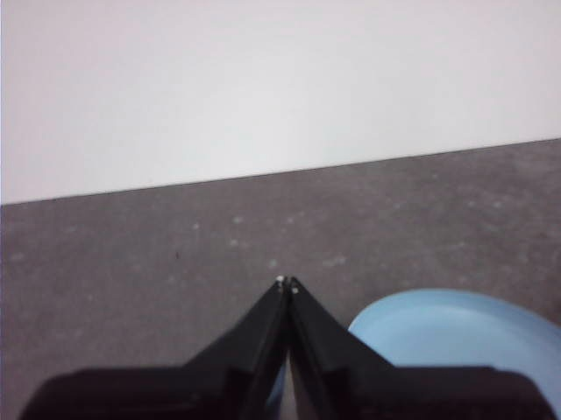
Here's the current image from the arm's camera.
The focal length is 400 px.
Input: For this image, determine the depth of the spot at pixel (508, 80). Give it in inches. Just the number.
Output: 34.6
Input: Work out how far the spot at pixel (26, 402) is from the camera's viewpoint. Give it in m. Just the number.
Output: 0.319
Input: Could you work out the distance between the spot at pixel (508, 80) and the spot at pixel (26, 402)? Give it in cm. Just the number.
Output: 99.7
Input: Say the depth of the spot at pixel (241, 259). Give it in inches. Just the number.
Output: 20.2
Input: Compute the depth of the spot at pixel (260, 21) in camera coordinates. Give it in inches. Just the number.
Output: 27.1
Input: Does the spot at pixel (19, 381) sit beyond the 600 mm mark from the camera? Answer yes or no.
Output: No
